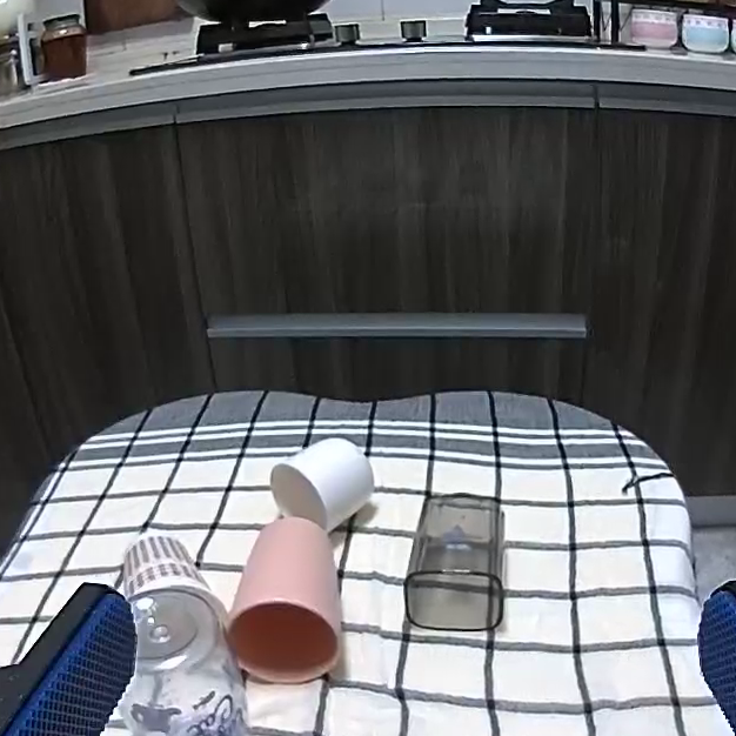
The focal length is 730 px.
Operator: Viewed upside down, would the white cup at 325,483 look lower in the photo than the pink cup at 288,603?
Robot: Yes.
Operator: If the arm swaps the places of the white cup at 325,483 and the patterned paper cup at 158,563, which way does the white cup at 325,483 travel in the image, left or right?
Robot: Left.
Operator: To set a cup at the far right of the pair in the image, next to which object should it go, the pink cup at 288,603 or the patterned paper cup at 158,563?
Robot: The pink cup.
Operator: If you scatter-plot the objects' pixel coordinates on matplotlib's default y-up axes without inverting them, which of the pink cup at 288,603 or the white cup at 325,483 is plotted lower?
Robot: The white cup.
